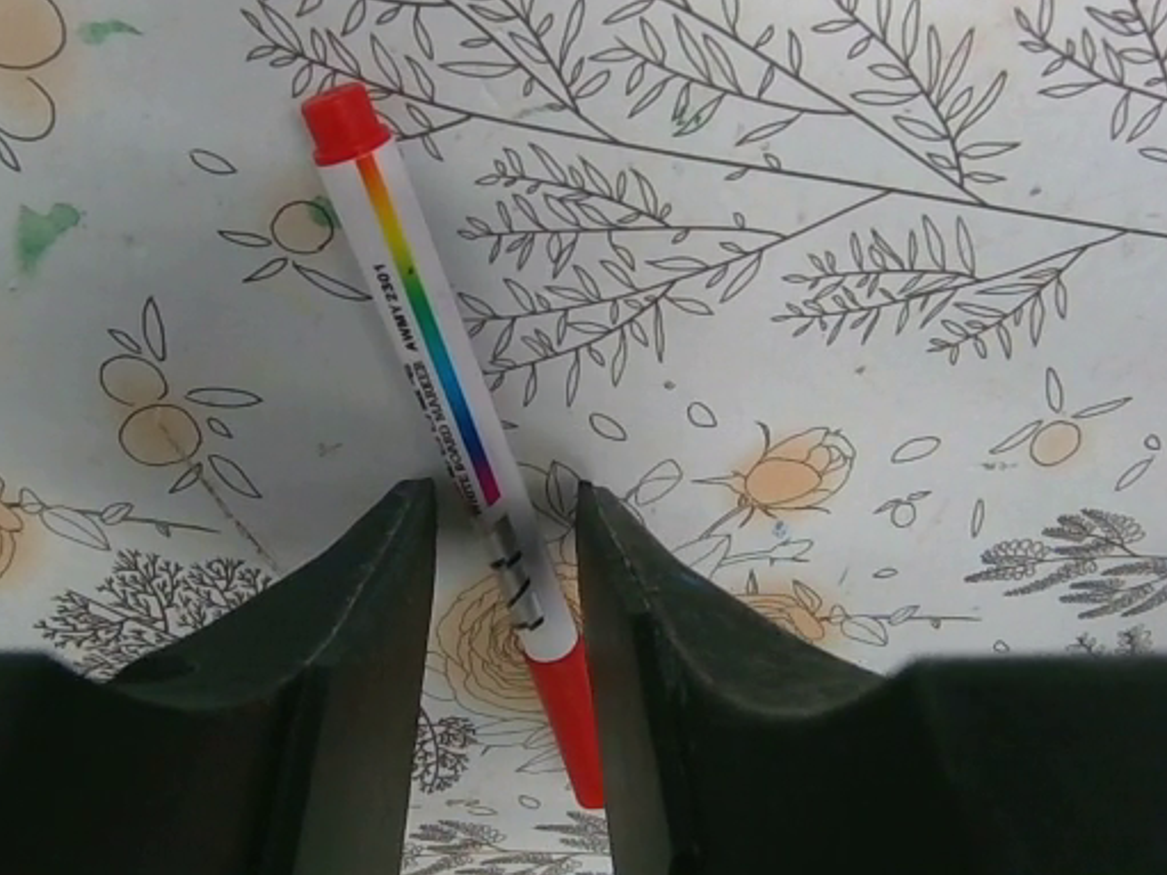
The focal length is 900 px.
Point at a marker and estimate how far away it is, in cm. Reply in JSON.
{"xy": [359, 161], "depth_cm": 11.5}
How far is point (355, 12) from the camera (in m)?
0.114
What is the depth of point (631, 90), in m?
0.121
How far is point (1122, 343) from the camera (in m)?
0.147
